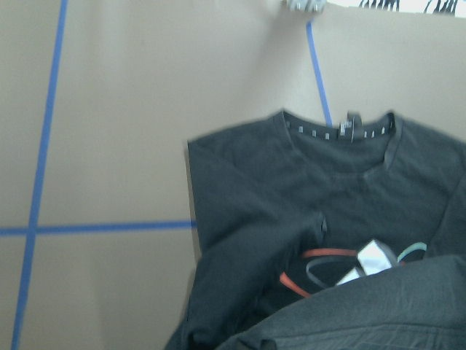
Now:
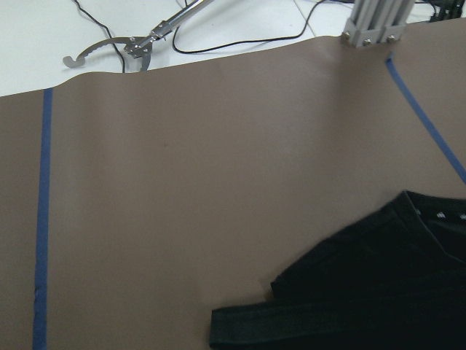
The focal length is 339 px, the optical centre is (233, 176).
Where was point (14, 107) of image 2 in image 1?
out of view
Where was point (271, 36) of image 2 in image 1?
out of view
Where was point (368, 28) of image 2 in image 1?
out of view
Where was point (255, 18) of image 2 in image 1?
out of view
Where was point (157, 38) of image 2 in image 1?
out of view
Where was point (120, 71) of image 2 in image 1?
out of view
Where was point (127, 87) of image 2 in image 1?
out of view
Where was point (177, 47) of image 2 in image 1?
out of view
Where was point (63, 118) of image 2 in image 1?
out of view
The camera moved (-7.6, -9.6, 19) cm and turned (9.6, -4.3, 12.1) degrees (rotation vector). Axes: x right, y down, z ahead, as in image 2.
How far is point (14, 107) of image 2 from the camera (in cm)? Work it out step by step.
Match in image 1: out of view, so can't triangulate
Depth ≈ 37.9 cm
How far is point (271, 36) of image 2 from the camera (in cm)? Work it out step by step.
Match in image 1: out of view, so can't triangulate
Depth ≈ 60.8 cm
